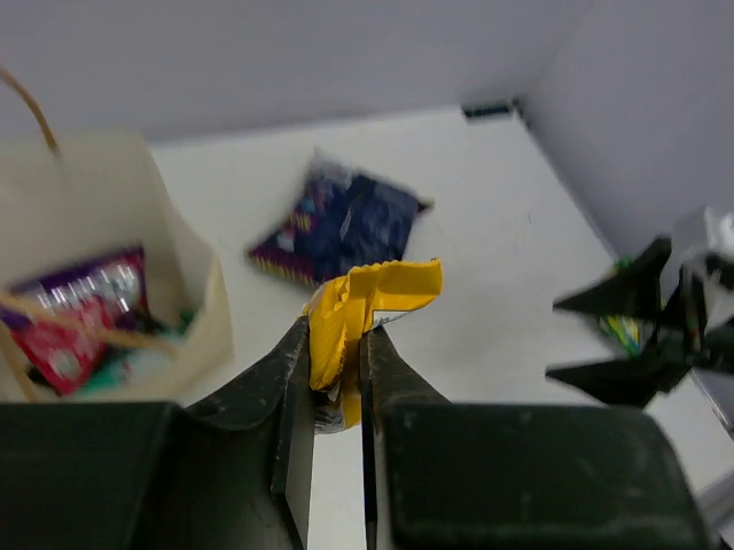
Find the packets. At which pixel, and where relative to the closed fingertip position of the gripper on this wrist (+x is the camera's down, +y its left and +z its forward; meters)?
(80, 309), offset (0.011, 0.250, 0.261)

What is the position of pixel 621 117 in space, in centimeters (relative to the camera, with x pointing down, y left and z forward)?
(-26.4, -42.8, 72.6)

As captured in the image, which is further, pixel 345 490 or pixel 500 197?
pixel 500 197

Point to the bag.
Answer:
(172, 275)

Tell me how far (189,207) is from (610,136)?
2.223 ft

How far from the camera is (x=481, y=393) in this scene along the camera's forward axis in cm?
57.3

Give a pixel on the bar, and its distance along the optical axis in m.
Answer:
(368, 298), 0.127 m

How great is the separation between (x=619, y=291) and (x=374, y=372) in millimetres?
401

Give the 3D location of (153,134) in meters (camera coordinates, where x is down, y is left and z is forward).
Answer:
(-0.198, 0.281, 0.612)

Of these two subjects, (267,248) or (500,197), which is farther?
(500,197)

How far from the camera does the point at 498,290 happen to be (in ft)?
2.118

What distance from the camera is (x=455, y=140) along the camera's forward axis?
0.748 m

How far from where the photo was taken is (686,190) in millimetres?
665

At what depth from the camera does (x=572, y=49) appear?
77.2 centimetres

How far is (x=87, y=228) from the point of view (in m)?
0.405

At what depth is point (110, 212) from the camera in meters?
0.400

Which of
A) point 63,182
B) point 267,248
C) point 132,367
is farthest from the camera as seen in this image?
point 267,248

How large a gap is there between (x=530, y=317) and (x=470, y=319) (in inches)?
3.75

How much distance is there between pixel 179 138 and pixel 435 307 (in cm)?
42.2

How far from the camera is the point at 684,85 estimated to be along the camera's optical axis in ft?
2.076
